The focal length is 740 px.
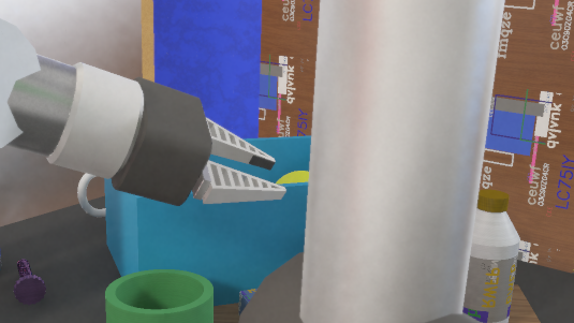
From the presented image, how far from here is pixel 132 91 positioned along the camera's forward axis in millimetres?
481

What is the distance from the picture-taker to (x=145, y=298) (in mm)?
691

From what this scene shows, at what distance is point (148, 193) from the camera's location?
494mm

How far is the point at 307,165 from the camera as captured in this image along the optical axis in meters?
0.946

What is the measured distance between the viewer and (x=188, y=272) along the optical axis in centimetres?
69.3

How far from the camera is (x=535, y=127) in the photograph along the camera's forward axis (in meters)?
1.071

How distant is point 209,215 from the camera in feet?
2.317

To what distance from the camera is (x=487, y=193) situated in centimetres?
68.3

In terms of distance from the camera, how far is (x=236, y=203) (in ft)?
2.341

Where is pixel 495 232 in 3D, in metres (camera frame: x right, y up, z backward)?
(0.190, -0.064, -0.667)
